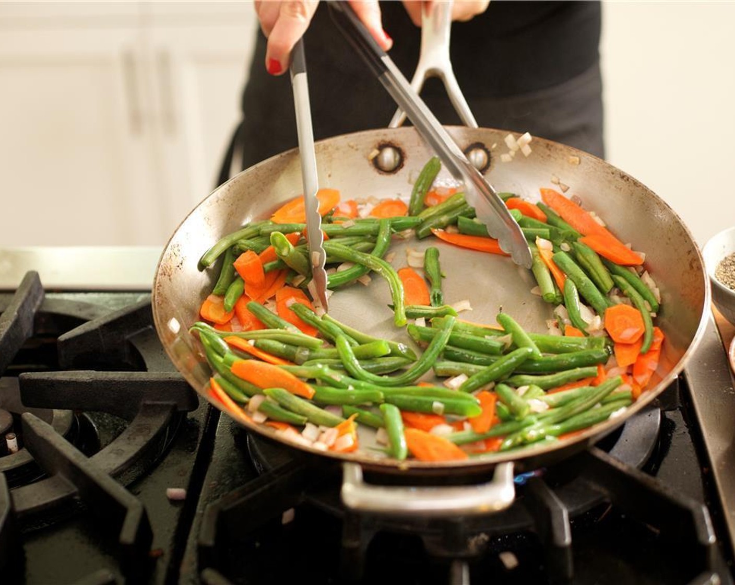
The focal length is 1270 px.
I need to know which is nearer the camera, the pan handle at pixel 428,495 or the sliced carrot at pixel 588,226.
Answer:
The pan handle
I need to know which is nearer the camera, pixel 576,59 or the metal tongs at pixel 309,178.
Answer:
The metal tongs at pixel 309,178
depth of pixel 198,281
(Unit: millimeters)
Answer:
784 millimeters
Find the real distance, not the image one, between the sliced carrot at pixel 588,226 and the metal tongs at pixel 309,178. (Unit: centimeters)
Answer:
18.7 centimeters
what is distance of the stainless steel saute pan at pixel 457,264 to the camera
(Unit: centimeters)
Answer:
80.6 centimeters
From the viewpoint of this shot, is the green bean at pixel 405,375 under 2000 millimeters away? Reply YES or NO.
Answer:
YES
